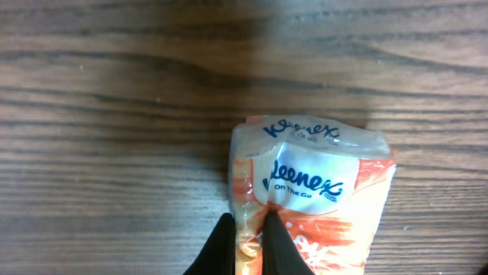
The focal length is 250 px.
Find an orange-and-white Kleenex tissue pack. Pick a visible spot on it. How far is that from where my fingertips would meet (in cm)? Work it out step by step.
Where the fingertips would meet: at (242, 225), depth ≈ 9.5 cm
Orange-and-white Kleenex tissue pack: at (313, 171), depth ≈ 8.1 cm
Ahead = object depth − fingertip depth = 8.1 − 9.5 = -1.4 cm
Right of the fingertips ≈ 2.3 cm
Down from the fingertips ≈ -2.3 cm
Straight-line distance = √(ahead² + right² + down²) = √((-1.4)² + 2.3² + (-2.3)²) = 3.5 cm
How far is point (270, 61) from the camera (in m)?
0.082
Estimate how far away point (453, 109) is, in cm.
9.3
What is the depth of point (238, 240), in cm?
8.6
